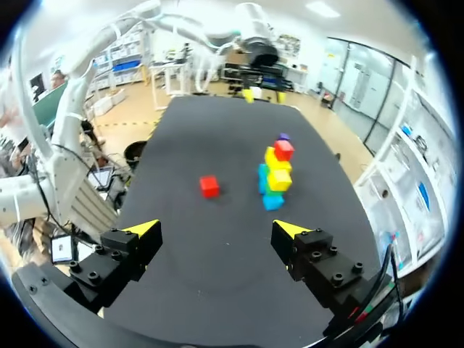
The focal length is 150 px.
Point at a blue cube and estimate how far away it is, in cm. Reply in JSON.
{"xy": [272, 202], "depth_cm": 29.6}
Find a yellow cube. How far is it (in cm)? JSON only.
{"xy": [279, 180], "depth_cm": 25.8}
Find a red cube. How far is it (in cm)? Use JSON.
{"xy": [208, 183], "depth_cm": 31.4}
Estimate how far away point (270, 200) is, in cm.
30.0
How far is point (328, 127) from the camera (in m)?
2.408
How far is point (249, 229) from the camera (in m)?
0.281
